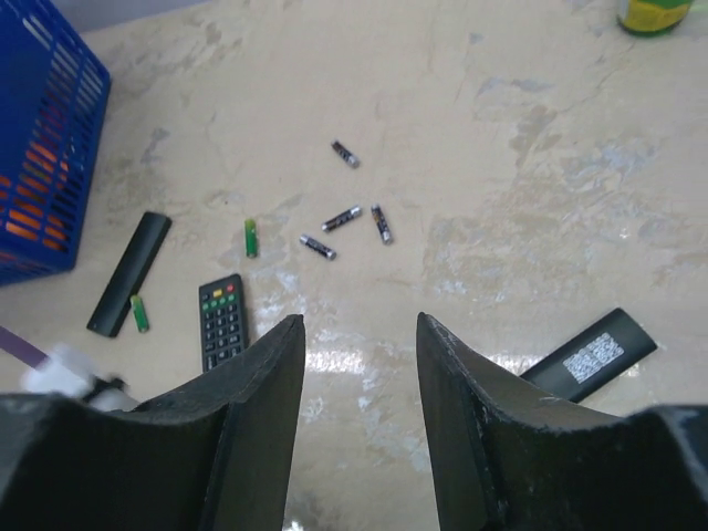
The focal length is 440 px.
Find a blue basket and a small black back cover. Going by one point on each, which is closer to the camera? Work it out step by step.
Blue basket: at (55, 85), depth: about 53.7 cm
Small black back cover: at (599, 354), depth: about 32.4 cm
Compare the depths: 32.4 < 53.7
Closer to the camera: small black back cover
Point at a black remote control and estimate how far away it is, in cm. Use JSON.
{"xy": [222, 304], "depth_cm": 43.2}
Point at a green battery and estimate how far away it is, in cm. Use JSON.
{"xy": [136, 303], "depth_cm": 47.3}
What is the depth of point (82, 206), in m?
0.554
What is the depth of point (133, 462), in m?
0.047
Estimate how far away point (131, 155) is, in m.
0.576
